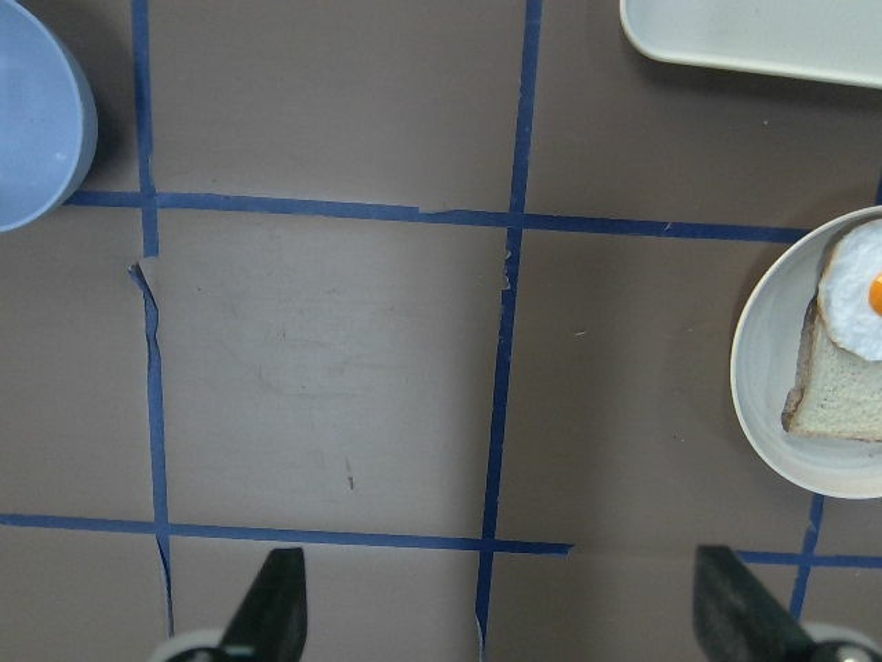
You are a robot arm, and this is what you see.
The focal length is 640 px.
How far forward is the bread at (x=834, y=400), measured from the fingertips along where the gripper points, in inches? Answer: Around 10.6 inches.
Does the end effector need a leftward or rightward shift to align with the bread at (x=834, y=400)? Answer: Right.
